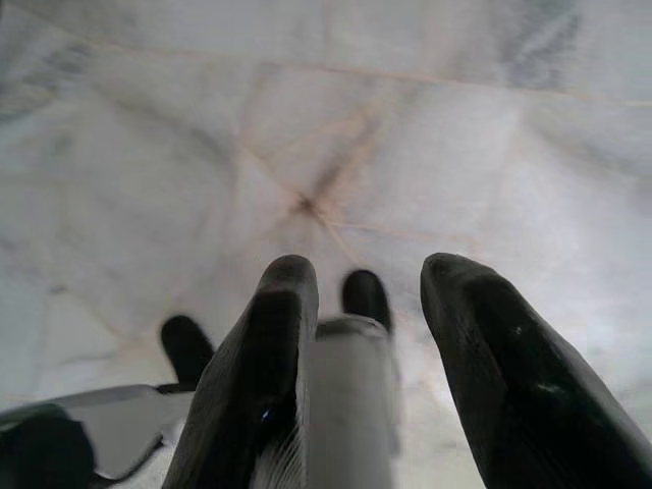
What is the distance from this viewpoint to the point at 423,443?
613 mm

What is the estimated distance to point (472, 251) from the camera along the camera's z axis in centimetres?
61.4

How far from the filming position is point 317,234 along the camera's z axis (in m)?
0.645

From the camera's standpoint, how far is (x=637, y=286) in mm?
586

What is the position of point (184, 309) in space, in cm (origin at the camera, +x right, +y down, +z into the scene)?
(-23.8, 11.1, 67.6)

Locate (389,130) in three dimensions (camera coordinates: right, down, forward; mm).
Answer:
(94, -172, 633)

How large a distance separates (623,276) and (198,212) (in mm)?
657

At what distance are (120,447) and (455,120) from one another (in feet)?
1.928

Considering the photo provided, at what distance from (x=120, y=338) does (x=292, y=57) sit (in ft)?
1.808

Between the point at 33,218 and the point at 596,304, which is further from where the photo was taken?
the point at 33,218

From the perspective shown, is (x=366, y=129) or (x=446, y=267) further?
(x=366, y=129)

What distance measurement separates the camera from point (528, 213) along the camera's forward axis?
0.605 m

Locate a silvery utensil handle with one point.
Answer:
(345, 409)

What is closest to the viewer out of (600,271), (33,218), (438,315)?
(438,315)

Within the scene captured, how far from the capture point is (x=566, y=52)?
1.982 feet

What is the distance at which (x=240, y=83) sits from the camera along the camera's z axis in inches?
26.72

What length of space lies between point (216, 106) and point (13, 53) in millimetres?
539

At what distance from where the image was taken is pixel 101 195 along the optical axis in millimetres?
779
